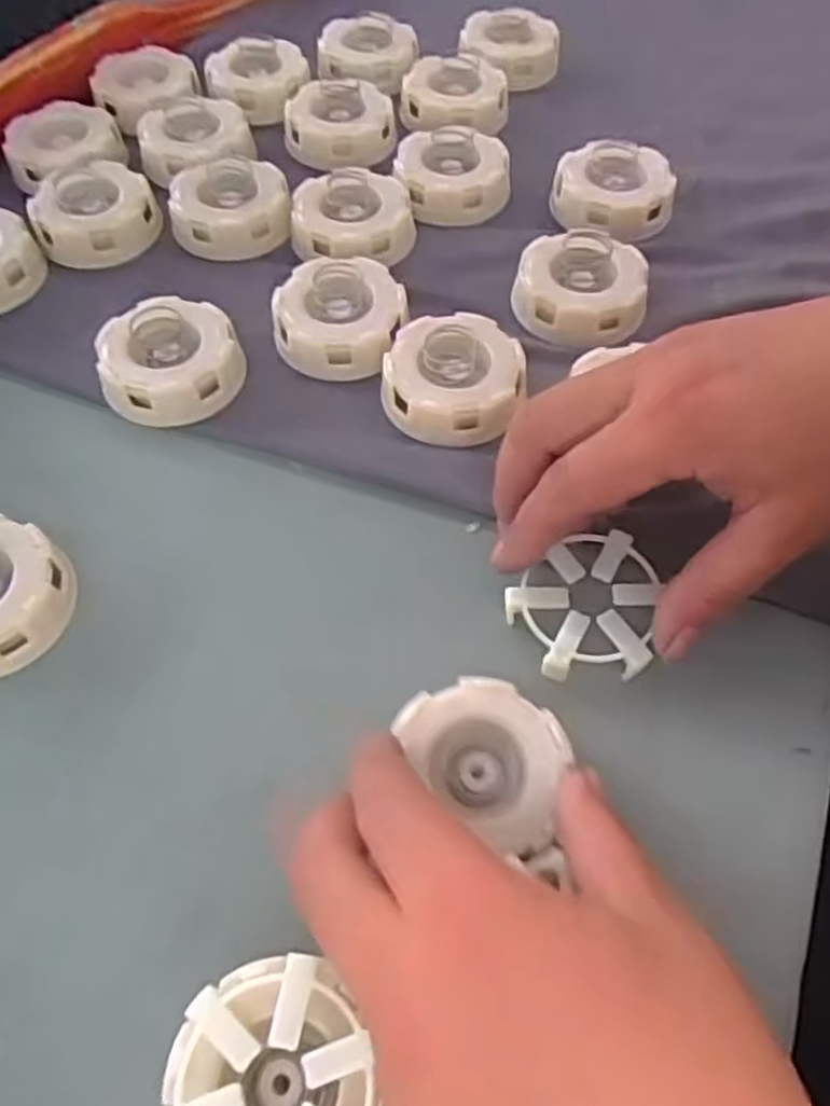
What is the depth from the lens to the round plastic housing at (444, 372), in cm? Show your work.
Edges: (380, 380), (527, 380)
True span across the line of sight: about 6.3 cm
Span in pixels = 527 - 380 = 147 px
Focal length: about 800 px
Distance = focal length * true span / span in pixels = 800 * 6.3 / 147 = 34.3 cm
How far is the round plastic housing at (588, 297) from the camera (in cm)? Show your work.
Edges: (510, 293), (648, 293)
True span across the line of sight: about 6.6 cm
Span in pixels = 648 - 510 = 138 px
Distance = focal length * true span / span in pixels = 800 * 6.6 / 138 = 38.3 cm
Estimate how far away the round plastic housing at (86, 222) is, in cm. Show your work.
Edges: (27, 215), (162, 216)
True span across the line of sight: about 7.1 cm
Span in pixels = sqrt((162 - 27)^2 + (216 - 215)^2) = 135 px
Distance = focal length * true span / span in pixels = 800 * 7.1 / 135 = 42.1 cm
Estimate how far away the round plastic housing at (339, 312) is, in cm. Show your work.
Edges: (271, 318), (408, 318)
True span across the line of sight: about 6.2 cm
Span in pixels = 408 - 271 = 137 px
Distance = focal length * true span / span in pixels = 800 * 6.2 / 137 = 36.2 cm
